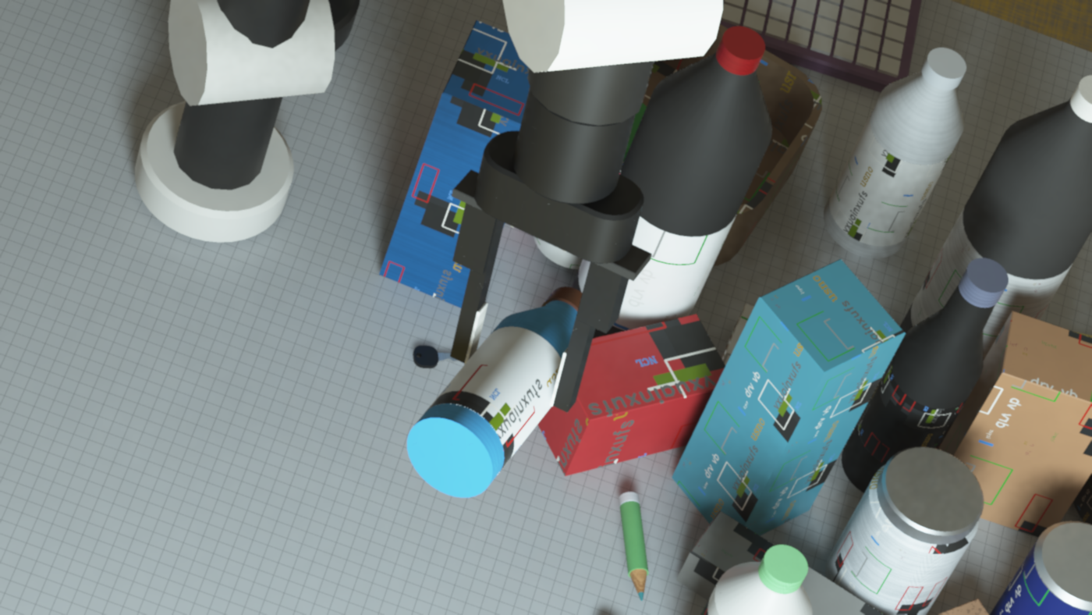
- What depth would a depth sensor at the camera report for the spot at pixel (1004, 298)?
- About 2.58 m.
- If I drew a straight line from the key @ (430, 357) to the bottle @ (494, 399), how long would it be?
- About 0.50 m.
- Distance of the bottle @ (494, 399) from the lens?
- About 2.07 m.
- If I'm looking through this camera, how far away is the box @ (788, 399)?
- About 2.42 m.
